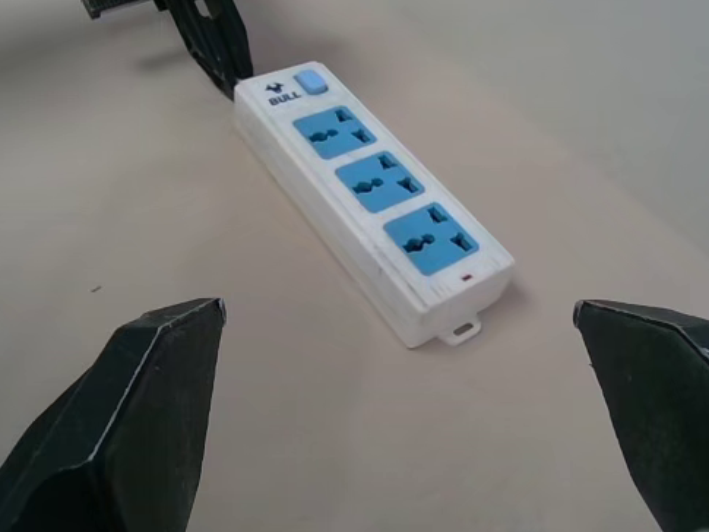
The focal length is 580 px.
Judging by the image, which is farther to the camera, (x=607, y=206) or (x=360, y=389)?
(x=607, y=206)

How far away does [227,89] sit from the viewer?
1.174 ft

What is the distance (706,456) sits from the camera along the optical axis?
0.070 meters

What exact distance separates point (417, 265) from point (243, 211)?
106mm

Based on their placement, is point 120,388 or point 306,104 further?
point 306,104

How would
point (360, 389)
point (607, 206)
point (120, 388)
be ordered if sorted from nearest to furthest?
point (120, 388) → point (360, 389) → point (607, 206)

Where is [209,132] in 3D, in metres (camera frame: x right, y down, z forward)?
(-0.087, -0.080, 0.343)

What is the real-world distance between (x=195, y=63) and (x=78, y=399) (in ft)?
1.197

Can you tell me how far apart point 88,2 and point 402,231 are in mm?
259

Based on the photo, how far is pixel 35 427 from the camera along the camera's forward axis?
0.062 metres

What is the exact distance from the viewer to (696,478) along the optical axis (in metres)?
0.072

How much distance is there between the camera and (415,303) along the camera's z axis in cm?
24.3

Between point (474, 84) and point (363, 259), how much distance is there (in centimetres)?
20.4

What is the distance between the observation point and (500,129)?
1.239ft

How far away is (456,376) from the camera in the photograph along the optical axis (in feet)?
0.847

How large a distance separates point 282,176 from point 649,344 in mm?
254

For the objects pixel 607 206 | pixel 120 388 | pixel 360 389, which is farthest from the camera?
pixel 607 206

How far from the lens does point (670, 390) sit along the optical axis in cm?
7.7

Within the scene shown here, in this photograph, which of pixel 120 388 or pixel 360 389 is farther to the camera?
pixel 360 389

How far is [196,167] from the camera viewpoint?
12.70 inches

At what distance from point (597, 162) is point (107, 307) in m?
0.300

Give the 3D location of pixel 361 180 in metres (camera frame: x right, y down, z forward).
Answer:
(0.003, -0.042, 0.282)

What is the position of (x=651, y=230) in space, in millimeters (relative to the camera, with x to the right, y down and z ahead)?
(172, -21, 332)
